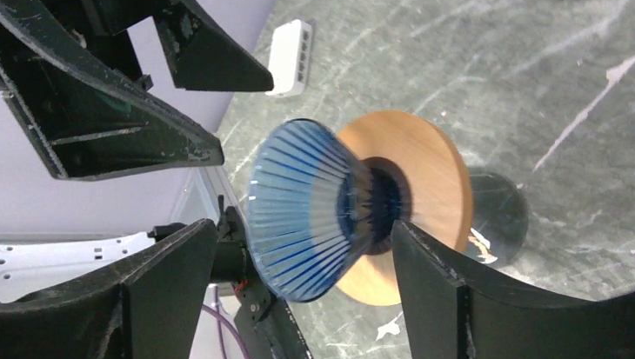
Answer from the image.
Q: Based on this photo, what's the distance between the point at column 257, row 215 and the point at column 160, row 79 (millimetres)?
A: 531 millimetres.
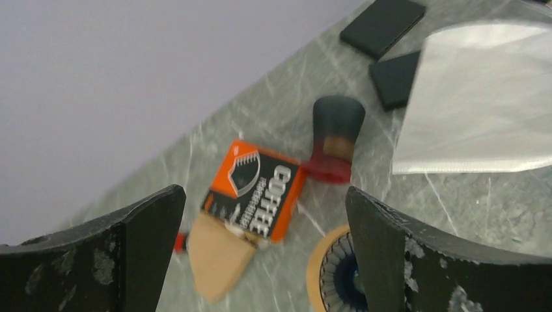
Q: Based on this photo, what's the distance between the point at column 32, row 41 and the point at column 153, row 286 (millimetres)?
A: 394 millimetres.
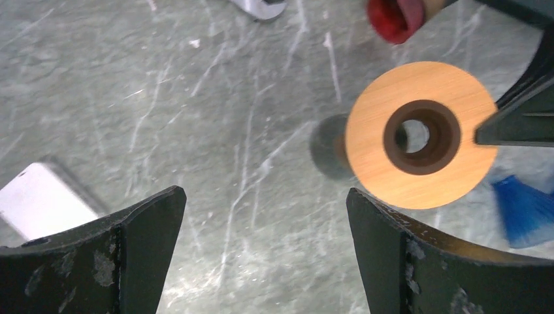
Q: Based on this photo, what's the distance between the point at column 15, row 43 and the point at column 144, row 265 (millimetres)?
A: 398 millimetres.
